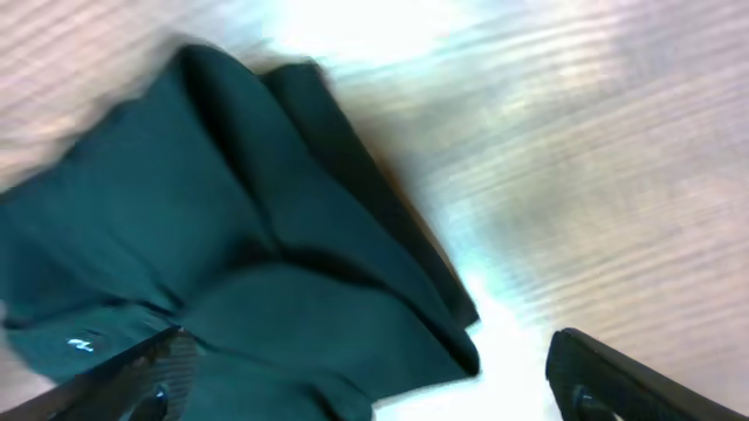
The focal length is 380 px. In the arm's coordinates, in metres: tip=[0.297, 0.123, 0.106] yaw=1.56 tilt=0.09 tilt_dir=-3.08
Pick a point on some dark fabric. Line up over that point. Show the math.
Dark fabric: at (189, 227)
Where the gripper would land: (373, 204)
Offset right in the picture ~ -0.101 m
Offset up in the picture ~ -0.014 m
Picture right, in the arm's axes = (cos(yaw), sin(yaw)) = (cos(1.56), sin(1.56)) = (0.011, 1.000)
Picture up, in the arm's axes = (-sin(yaw), cos(yaw)) = (-1.000, 0.011)
Move = offset right * picture right + offset up * picture up = -0.101 * (0.011, 1.000) + (-0.014) * (-1.000, 0.011) = (0.013, -0.101) m
New position = tip + move = (0.297, 0.123) + (0.013, -0.101) = (0.310, 0.022) m
Length of the move = sqrt(0.013**2 + (-0.101)**2) = 0.102 m
Lined up already (within 0.02 m)? 0.102 >= 0.02, so no
